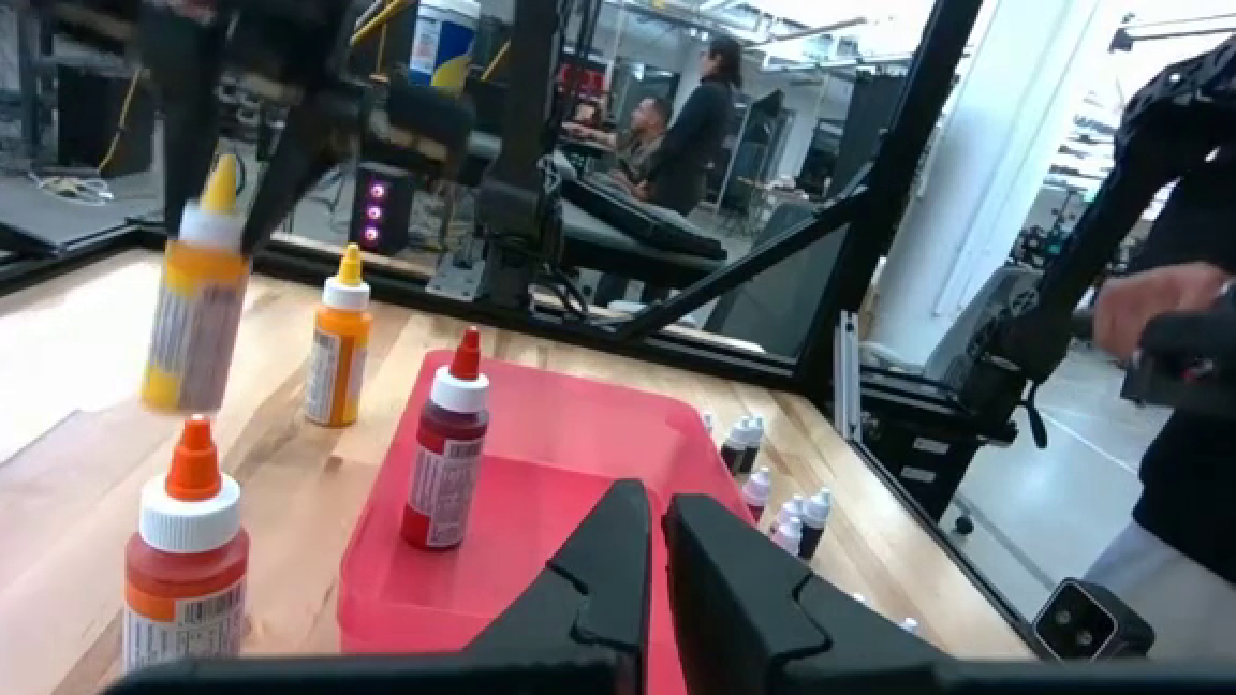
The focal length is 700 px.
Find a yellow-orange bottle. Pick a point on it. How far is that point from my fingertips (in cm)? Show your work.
Where the fingertips would meet: pixel (666, 514), depth ≈ 11.0 cm
Yellow-orange bottle: pixel (342, 314), depth ≈ 46.0 cm
Forward = object depth - fingertip depth = 46.0 - 11.0 = 35.0 cm
Right of the fingertips ≈ -18.3 cm
Down from the fingertips ≈ -7.2 cm
Distance = √(forward² + right² + down²) = √(35.0² + (-18.3)² + (-7.2)²) = 40.1 cm
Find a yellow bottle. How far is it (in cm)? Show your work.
Location: (202, 288)
Opposite edges: (180, 412), (226, 154)
Size in pixels = √((226 - 180)² + (412 - 154)²) = 262 px
Physical size ≈ 12.4 cm
Depth = focal length × physical size / size in pixels = 700 × 12.4 / 262 = 33.1 cm
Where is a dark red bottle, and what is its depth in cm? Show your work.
Location: (451, 432)
Opposite edges: (416, 432), (482, 444)
Size in pixels = √((482 - 416)² + (444 - 432)²) = 67 px
Physical size ≈ 3.5 cm
Depth = focal length × physical size / size in pixels = 700 × 3.5 / 67 = 36.6 cm
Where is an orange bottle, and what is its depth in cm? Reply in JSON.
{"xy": [189, 545], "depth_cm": 22.8}
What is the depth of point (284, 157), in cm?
31.0
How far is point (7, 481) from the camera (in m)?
0.36
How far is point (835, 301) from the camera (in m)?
0.86
